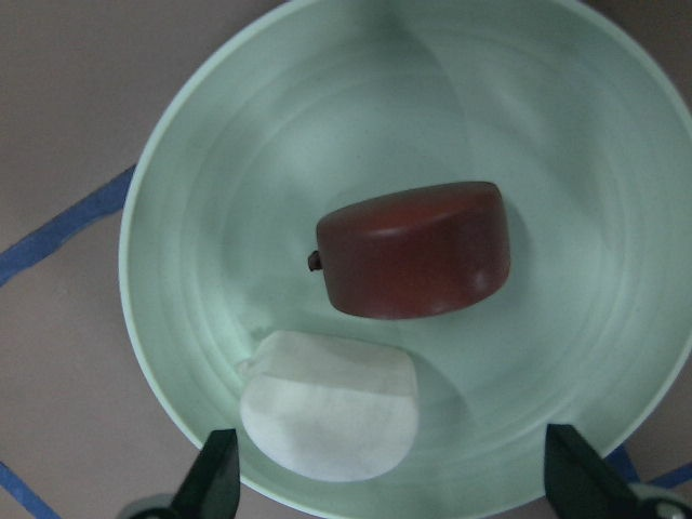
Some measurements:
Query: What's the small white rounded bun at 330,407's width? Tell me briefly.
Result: My estimate is 0.06 m.
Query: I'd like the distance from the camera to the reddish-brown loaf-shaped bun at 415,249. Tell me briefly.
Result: I'd say 0.14 m.
